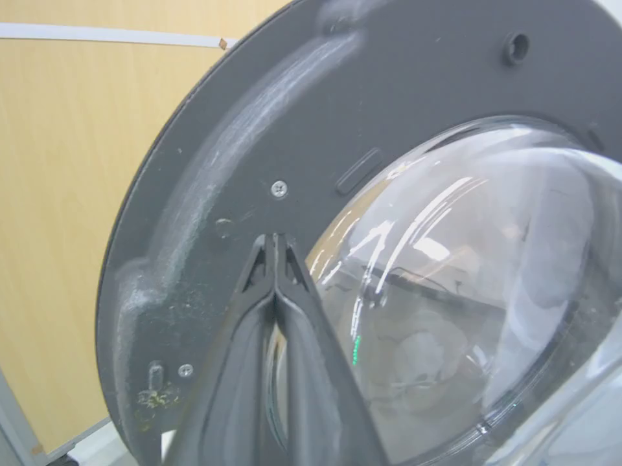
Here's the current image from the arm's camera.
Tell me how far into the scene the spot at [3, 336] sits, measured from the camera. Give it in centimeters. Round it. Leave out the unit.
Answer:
47
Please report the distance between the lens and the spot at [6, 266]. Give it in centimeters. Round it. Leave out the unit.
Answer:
46
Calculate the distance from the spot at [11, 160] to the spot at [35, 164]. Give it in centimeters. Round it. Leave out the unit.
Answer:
3
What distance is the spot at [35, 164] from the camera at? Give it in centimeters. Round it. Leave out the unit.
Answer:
45
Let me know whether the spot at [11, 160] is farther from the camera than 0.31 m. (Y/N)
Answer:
Y
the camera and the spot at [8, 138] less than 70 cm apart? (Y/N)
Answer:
Y
